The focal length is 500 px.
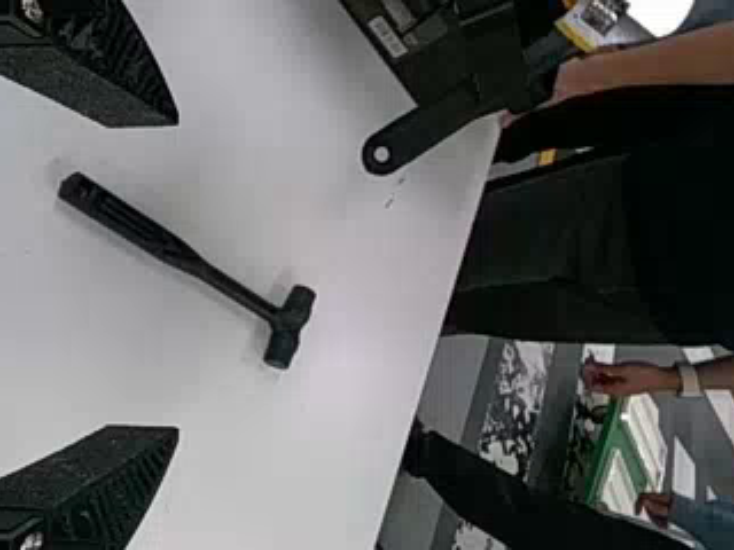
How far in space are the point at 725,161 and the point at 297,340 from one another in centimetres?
62.3

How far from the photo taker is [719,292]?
0.68m

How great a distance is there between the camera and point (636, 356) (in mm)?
3442

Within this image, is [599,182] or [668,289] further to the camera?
[599,182]

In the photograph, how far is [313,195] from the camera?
1.542 ft

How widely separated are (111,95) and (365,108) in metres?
0.42

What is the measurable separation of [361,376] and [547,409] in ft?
6.99

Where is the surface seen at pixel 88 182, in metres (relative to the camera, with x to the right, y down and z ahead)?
(-0.178, -0.060, 0.315)

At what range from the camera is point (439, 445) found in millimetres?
1468

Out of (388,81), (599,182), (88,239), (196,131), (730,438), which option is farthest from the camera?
(730,438)

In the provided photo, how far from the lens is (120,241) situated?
33.8 centimetres

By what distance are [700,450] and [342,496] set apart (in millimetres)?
4977

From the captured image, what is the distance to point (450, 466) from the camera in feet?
4.54

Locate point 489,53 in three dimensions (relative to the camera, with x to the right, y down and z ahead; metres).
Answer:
(0.058, -0.104, 0.234)

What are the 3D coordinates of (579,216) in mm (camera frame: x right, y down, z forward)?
(340, -94, 801)

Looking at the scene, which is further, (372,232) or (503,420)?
(503,420)

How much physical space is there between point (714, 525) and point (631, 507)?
1.66m

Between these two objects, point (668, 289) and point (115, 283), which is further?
point (668, 289)

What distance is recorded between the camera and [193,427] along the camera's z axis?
35.8 cm

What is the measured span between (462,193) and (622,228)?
0.29 meters

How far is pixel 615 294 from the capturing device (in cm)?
79.8

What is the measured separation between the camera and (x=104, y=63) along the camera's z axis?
133 millimetres

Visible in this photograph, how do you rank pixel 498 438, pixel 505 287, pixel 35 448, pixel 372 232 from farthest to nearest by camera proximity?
pixel 498 438
pixel 505 287
pixel 372 232
pixel 35 448
